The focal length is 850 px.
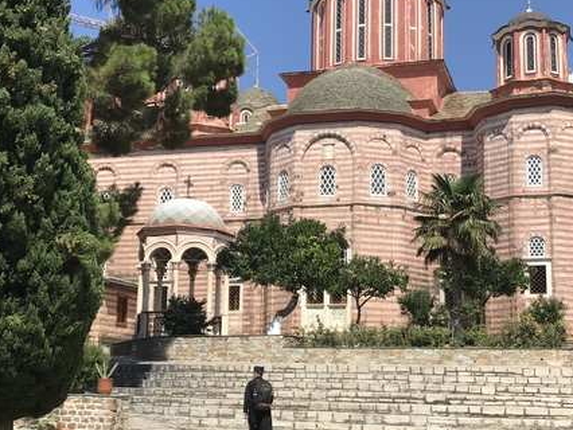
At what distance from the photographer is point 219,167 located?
31677 mm

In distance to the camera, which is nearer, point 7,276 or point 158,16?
point 7,276

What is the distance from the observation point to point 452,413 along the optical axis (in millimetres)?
14070

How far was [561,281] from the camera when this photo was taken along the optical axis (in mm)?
25395

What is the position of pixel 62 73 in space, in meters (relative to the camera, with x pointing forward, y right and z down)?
(8.21, -2.13, -1.35)

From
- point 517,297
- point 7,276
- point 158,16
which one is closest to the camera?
point 7,276

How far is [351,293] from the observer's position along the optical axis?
2501 centimetres

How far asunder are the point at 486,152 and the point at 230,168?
9.40 m

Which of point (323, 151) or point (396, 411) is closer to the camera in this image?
point (396, 411)

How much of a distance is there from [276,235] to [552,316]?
8002 mm

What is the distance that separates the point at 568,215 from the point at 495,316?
383cm

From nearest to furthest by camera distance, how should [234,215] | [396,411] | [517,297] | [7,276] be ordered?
[7,276]
[396,411]
[517,297]
[234,215]

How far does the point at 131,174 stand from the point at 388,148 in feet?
33.5

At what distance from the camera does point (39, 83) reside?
7.91 m

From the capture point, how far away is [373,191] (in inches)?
1106

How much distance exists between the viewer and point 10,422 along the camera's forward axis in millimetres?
7812

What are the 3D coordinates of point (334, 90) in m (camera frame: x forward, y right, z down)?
(29.28, 1.65, -4.27)

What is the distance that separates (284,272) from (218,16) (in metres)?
7.77

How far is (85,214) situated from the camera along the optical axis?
8.23 metres

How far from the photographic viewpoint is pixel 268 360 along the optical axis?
21092mm

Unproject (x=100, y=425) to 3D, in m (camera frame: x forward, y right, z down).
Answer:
(12.02, -2.60, 2.95)

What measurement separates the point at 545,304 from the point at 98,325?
1446 cm

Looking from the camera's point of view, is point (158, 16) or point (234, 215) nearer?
point (158, 16)
